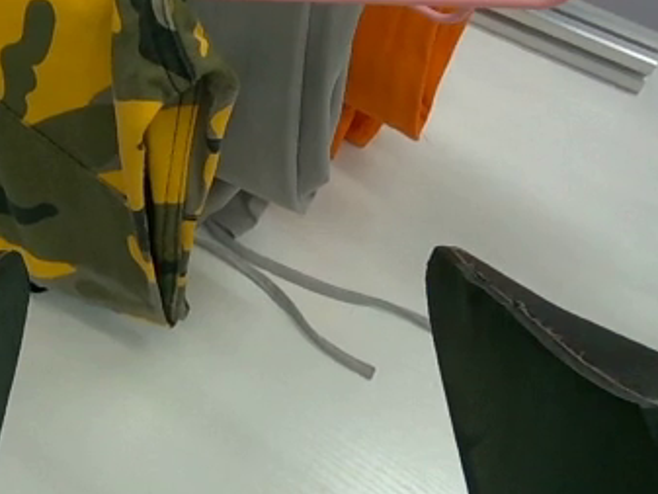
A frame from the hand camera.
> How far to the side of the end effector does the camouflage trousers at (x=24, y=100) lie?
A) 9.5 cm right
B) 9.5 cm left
B
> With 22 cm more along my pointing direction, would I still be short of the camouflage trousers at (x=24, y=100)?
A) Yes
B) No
B
